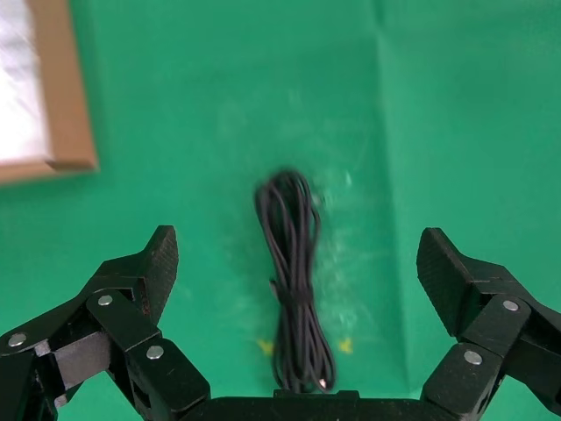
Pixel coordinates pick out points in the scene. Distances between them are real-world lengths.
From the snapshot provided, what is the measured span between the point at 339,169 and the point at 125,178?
172mm

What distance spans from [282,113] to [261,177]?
0.05 m

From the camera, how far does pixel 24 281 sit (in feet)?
1.13

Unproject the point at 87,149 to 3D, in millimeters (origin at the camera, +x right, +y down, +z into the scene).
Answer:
(-158, -50, 309)

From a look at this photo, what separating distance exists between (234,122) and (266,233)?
0.284 feet

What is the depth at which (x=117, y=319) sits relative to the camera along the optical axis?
0.10 meters

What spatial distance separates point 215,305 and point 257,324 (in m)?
0.04

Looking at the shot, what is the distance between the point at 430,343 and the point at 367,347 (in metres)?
0.05

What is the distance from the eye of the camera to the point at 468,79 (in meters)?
0.25

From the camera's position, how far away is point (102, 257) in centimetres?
32.6

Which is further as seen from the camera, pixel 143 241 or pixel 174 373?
pixel 143 241

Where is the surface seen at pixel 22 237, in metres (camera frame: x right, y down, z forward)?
(-0.232, 0.024, 0.337)

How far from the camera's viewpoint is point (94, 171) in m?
0.31

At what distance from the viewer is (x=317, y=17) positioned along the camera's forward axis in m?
0.26

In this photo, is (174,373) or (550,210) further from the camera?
(550,210)

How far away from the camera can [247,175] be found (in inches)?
11.44

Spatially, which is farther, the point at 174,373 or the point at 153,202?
the point at 153,202

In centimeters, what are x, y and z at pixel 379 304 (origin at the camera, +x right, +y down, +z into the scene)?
(7.4, 7.1, 28.7)

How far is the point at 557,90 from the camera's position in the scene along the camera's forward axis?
244mm

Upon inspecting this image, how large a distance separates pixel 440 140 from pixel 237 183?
14.9 centimetres

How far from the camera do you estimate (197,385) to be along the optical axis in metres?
0.08
